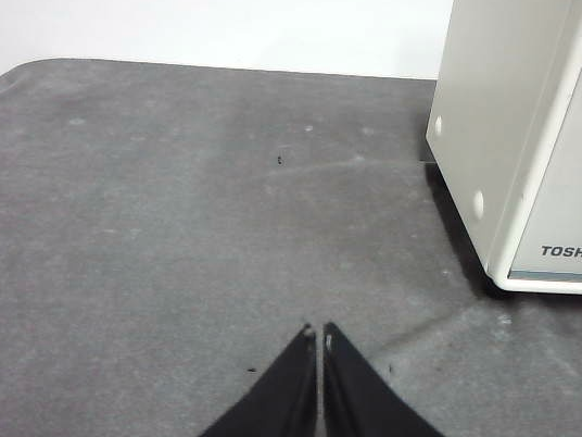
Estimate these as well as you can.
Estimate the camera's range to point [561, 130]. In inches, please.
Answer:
8.8 inches
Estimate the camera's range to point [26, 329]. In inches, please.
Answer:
10.9 inches
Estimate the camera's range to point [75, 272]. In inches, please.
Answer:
12.5 inches
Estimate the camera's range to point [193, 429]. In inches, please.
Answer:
9.0 inches
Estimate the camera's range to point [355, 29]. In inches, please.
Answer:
25.8 inches
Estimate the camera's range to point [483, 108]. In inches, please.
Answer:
11.8 inches
